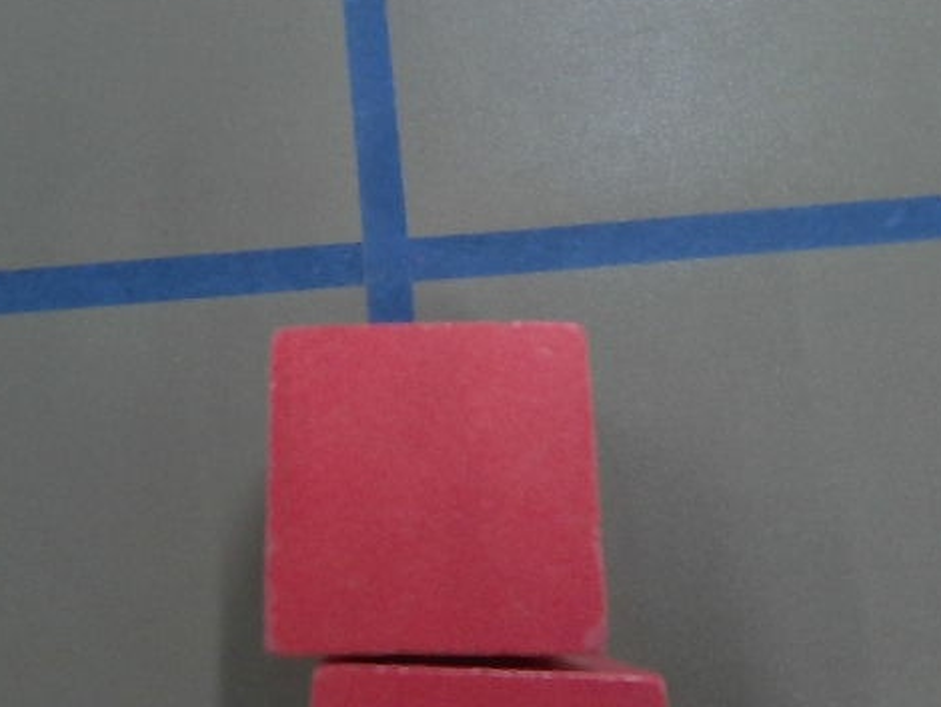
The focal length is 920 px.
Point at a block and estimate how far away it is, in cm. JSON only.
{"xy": [435, 507], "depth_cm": 13.9}
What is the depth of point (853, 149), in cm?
20.3
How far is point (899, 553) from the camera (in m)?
0.182
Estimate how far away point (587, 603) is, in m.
0.135
